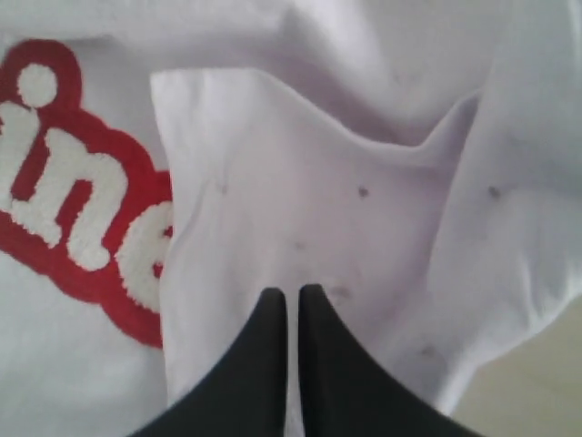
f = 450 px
Prompt: how far away is point (356, 421) from the camera in this shot
In inches, please. Leave out the unit.
Response: 2.4

Prompt: Tell me how far it is between point (335, 380) and point (29, 190). In inches, please. Leave out the unit.
Response: 6.8

Prompt: Estimate the distance from the camera to point (29, 190). In inches, please. Leave out the unit.
Response: 7.7

Prompt: how far is point (225, 399) from point (356, 421) in real life
In inches, please. Leave out the unit.
Response: 0.8

Prompt: Work out how far point (335, 76) is from the camera's viewpoint. In inches, please. Leave out the unit.
Response: 6.6

Prompt: Depth of point (120, 113) from the viewer, in inches? Leave out the unit.
Response: 7.4

Prompt: How far off is point (225, 399) from whoever took this picture, in inches? Leave out the unit.
Response: 2.7

Prompt: Tell me the distance from the viewpoint to point (133, 135). In inches, please. Leave out the unit.
Response: 7.4

